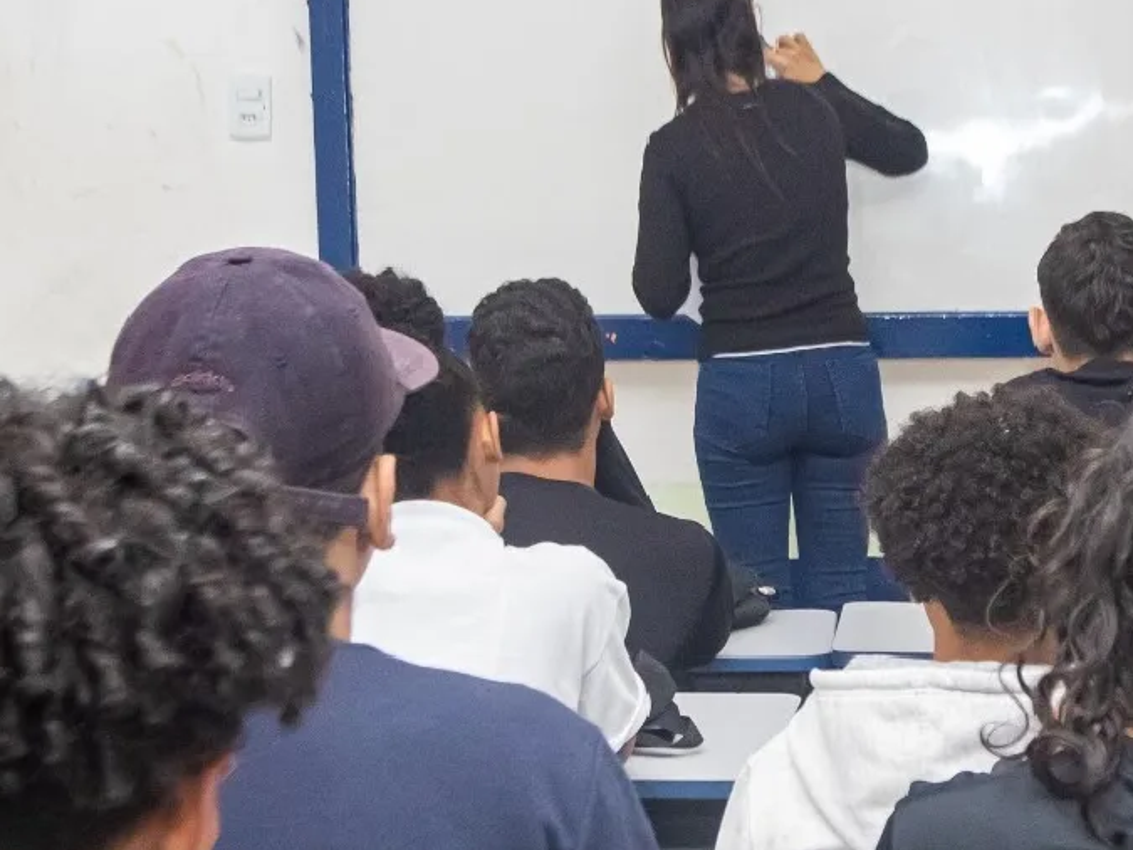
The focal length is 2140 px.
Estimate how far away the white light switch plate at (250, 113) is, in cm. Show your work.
Endpoints: (250, 75), (250, 142)
Actual size ≈ 14.2 cm
Size in the image = 142 − 75 = 67 px
Depth = focal length × actual size / size in the image = 2140 × 14.2 / 67 = 453.6 cm
